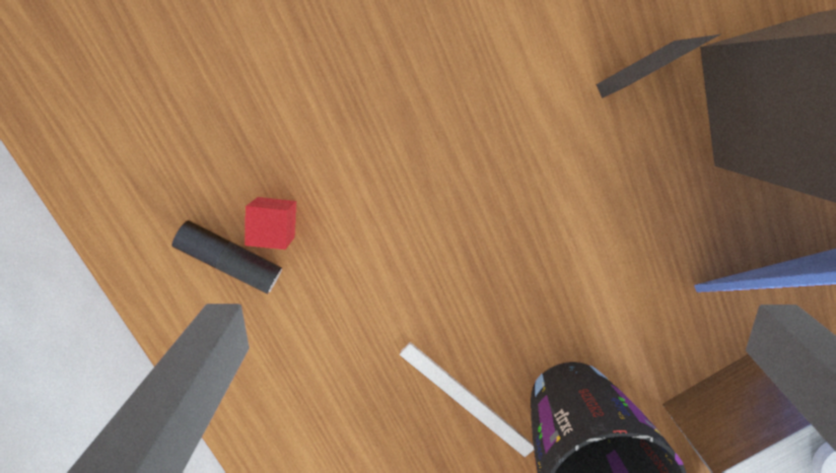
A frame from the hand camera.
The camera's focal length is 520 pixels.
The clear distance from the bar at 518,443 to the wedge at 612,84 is 21.4 cm.
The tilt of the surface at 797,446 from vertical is 90°.
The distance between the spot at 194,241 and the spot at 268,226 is 5.3 cm.
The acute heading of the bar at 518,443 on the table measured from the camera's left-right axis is 43°.
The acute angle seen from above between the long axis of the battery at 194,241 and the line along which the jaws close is 30°.
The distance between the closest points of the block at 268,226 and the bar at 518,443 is 11.4 cm.
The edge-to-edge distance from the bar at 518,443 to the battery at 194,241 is 10.4 cm.
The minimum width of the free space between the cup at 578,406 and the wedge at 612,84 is 18.8 cm.
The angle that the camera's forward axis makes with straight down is 17°.
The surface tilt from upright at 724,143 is 0°.
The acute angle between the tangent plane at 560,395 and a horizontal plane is 82°.
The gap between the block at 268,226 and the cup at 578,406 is 20.1 cm.
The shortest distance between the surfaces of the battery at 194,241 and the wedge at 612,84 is 23.9 cm.
